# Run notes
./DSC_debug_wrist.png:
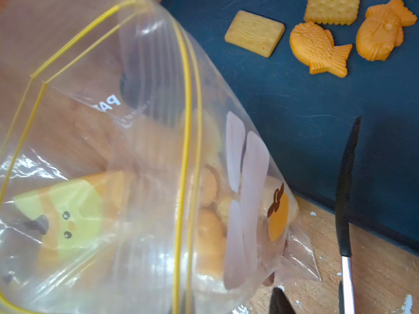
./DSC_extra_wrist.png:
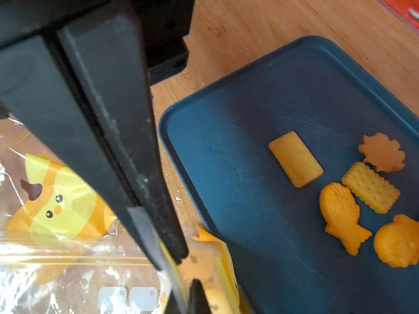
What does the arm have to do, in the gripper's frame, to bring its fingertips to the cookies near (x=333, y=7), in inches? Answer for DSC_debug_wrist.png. Right by 3.8 inches, up by 3.8 inches and forward by 8.6 inches.
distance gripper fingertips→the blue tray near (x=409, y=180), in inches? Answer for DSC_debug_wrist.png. 7.1 inches.
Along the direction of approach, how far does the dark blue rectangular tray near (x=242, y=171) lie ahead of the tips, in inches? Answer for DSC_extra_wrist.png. 7.0 inches.
